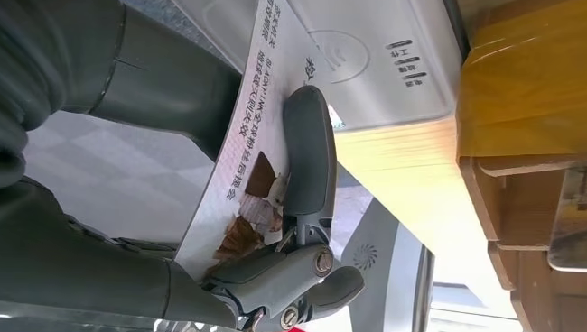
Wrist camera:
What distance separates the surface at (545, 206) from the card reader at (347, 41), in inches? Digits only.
3.4
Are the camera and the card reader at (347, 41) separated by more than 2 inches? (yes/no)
Yes
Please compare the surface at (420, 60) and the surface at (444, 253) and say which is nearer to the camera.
surface at (420, 60)
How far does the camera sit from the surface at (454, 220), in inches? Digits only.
11.4
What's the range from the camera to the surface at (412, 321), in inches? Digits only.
49.9
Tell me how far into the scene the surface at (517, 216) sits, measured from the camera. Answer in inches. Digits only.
5.0
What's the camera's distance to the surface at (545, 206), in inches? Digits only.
5.0
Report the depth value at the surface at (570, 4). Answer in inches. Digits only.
4.7
